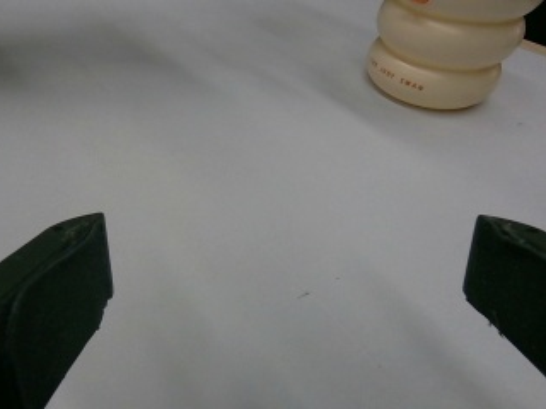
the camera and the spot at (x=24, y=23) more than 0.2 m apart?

yep

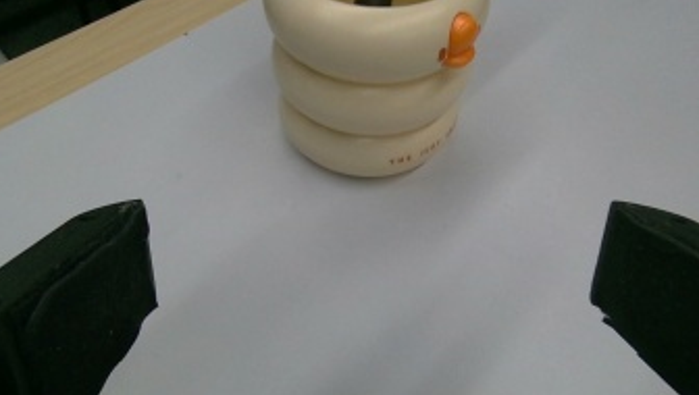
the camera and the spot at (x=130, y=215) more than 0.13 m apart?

nope

